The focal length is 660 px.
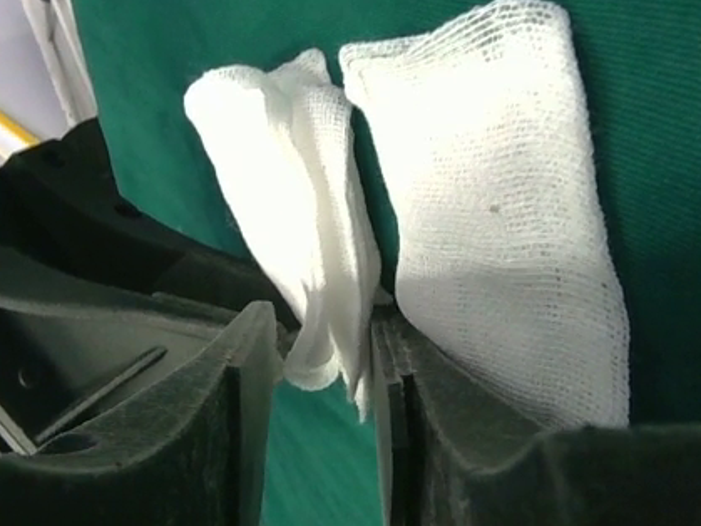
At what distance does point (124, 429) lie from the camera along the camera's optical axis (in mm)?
79

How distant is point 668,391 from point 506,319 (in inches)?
1.03

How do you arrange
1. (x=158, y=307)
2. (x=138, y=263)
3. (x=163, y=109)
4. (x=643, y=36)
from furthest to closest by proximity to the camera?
(x=163, y=109), (x=138, y=263), (x=158, y=307), (x=643, y=36)

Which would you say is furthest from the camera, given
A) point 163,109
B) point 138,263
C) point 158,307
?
point 163,109

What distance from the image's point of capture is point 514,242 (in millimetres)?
92

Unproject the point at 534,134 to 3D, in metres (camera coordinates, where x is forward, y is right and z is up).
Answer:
(0.080, 0.023, 0.016)

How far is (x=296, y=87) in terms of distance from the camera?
5.14 inches

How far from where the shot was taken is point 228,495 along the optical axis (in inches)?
3.73

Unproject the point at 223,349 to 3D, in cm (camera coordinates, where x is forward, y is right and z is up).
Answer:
(11.1, -2.1, -1.4)

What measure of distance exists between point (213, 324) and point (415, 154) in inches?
3.14

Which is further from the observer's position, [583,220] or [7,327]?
[7,327]

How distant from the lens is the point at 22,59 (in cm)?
68.2

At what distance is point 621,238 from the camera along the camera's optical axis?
0.079m

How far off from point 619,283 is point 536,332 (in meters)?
0.017

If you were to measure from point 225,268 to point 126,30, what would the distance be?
0.386ft

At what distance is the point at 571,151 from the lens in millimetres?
76

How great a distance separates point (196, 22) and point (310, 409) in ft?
0.438

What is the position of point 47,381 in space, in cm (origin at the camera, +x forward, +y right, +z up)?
(18.5, -8.5, -3.3)

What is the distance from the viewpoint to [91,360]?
178 millimetres

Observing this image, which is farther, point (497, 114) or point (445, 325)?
point (445, 325)

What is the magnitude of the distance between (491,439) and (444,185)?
4.2 cm

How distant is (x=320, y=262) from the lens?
0.131 metres

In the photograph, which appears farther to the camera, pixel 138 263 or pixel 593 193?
pixel 138 263
